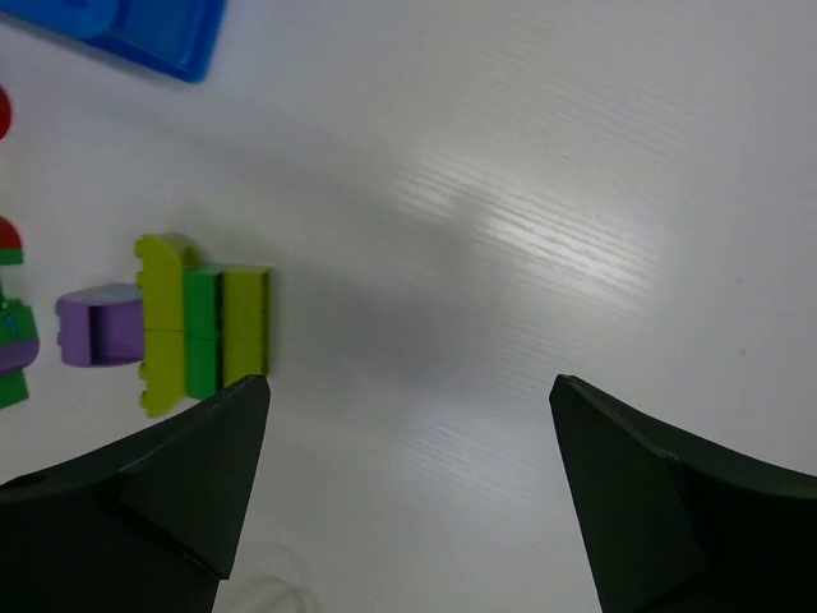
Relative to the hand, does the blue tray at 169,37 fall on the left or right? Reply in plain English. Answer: The side of the gripper that the blue tray at 169,37 is on is the left.
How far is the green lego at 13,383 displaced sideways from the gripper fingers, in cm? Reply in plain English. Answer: The left/right gap between the gripper fingers and the green lego at 13,383 measures 23.7 cm to the left.
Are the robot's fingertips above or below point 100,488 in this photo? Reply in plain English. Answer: The robot's fingertips appear above point 100,488 in the photo.
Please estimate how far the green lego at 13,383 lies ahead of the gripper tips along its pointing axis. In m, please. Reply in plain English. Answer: For the fingertips to be even with the green lego at 13,383, the arm must advance 0.083 m.
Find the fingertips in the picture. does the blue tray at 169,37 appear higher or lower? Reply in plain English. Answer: In the picture, the blue tray at 169,37 appears higher than the fingertips.
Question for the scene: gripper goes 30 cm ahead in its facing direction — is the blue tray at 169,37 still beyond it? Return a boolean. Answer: False
